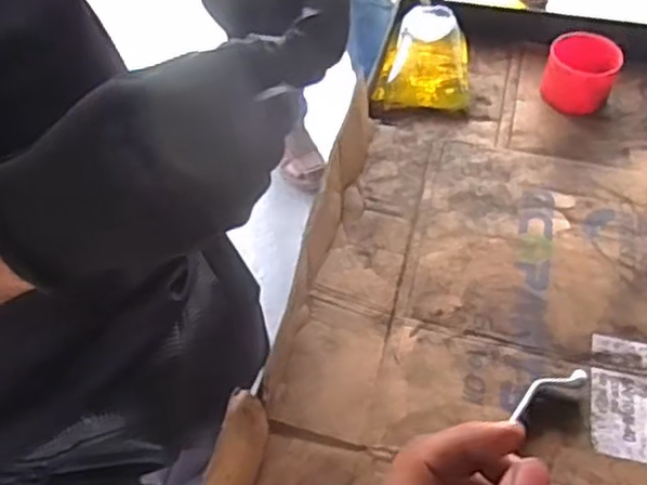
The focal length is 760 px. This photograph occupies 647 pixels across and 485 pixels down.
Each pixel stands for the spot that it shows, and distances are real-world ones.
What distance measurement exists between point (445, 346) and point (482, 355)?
1.07 inches

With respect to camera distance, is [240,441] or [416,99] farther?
[416,99]

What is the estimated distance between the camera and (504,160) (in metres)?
0.691

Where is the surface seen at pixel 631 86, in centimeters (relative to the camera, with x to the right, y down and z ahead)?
(30.5, -15.4, 76.5)

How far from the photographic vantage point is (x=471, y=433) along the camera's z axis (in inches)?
12.18

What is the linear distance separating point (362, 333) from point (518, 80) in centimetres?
35.4

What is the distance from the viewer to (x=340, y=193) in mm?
642

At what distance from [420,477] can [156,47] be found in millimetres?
417

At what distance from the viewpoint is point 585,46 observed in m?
0.747

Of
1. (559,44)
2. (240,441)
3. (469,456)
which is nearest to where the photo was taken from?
(469,456)

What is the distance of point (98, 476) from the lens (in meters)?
0.587

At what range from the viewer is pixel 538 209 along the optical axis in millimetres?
653

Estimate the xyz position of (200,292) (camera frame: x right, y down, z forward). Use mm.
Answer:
(-104, 43, 635)

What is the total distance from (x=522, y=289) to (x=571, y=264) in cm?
5.1

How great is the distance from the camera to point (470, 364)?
54.8 centimetres

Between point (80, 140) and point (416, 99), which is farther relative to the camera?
point (416, 99)

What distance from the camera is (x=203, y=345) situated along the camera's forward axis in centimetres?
75.3

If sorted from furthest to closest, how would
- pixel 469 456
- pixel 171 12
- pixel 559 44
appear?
pixel 559 44 > pixel 171 12 > pixel 469 456

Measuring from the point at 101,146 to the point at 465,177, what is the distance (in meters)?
0.415

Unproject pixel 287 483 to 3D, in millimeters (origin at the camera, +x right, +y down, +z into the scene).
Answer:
(-23, 155, 480)

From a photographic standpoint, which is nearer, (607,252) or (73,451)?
(73,451)

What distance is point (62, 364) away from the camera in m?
0.527
